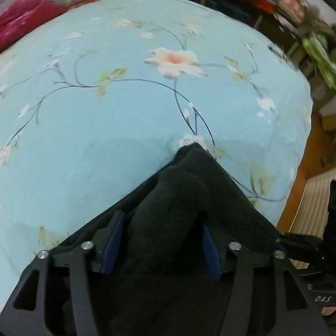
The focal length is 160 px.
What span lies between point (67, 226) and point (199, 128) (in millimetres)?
204

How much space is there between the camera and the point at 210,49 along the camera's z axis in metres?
0.273

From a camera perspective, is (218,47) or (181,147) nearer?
(181,147)

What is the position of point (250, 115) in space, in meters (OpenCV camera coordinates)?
(0.135, -0.086, 0.225)

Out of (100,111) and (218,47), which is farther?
(218,47)

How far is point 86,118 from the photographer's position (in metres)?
0.190

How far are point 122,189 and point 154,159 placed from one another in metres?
0.050

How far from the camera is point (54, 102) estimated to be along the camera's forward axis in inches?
7.54

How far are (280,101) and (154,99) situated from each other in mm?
258

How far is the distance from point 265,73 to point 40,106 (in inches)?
18.38

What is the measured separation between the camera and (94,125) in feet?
0.619

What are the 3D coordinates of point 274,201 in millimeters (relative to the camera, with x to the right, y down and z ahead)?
(159, 49, 194)

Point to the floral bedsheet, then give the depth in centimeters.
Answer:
(86, 124), 18.8 centimeters

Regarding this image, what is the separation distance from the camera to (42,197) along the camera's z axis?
0.495ft

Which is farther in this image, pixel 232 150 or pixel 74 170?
pixel 232 150

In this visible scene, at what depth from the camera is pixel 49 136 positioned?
0.175m

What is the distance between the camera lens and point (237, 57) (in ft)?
0.910

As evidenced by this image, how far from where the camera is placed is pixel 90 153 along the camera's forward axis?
0.177 meters

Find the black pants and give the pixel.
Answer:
(189, 186)
